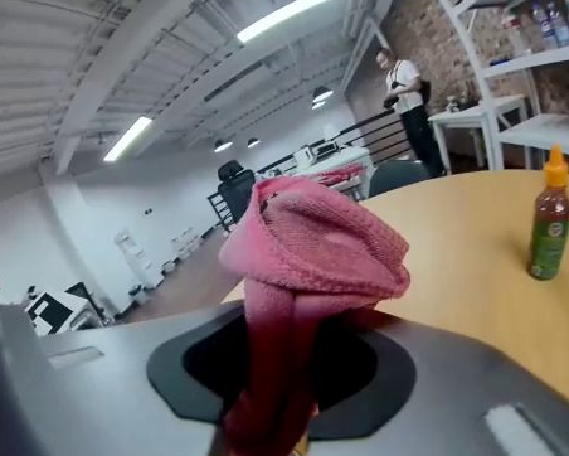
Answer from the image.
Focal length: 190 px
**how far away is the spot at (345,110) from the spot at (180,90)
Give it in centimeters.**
417.6 cm or so.

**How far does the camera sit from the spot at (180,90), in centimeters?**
Maybe 271.3 cm.

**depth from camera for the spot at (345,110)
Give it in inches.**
It's roughly 179.2 in from the lens.

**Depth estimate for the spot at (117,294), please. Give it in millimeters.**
Maybe 2697 mm.

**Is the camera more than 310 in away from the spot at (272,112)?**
no

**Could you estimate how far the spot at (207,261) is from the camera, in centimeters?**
Maybe 345.0 cm.

